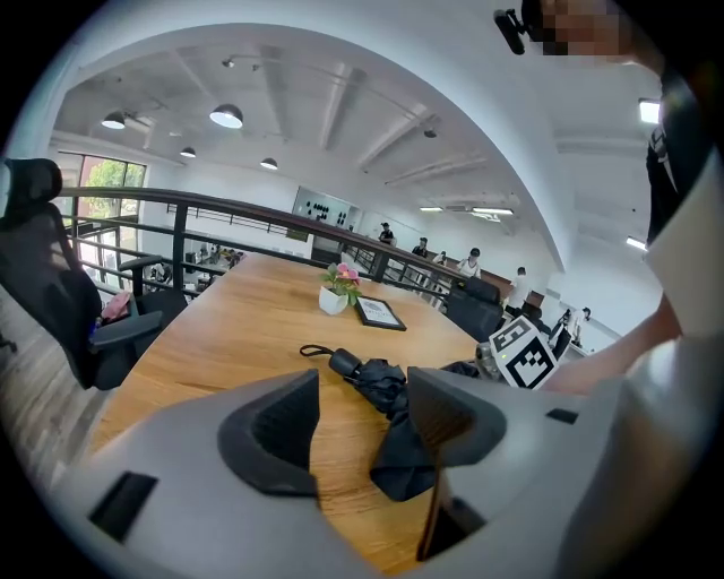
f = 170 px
Is it the spot at <451, 222> or the spot at <214, 207> that's closer to the camera? Return JSON.
=> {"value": "spot at <214, 207>"}
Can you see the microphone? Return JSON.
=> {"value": false}
Find the depth of the spot at <470, 245>. In cm, please. Return JSON.
=> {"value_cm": 480}
